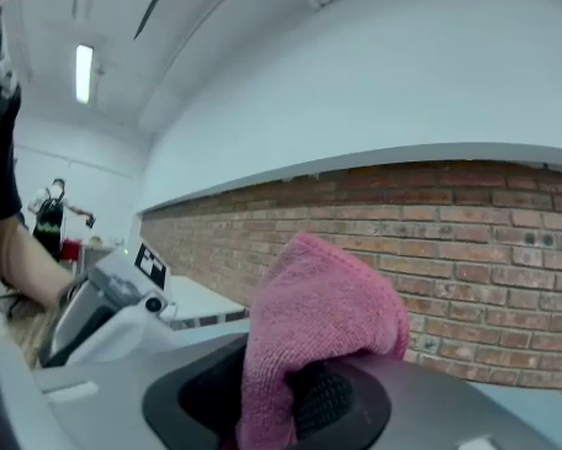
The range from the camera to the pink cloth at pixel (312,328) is 0.069 m.
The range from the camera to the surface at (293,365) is 0.063 m.
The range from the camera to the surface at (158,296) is 0.166 m.
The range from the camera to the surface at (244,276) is 0.969 m.
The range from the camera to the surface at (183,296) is 0.909 m.
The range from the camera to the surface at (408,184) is 0.573 m.
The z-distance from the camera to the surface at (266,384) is 0.064 m.
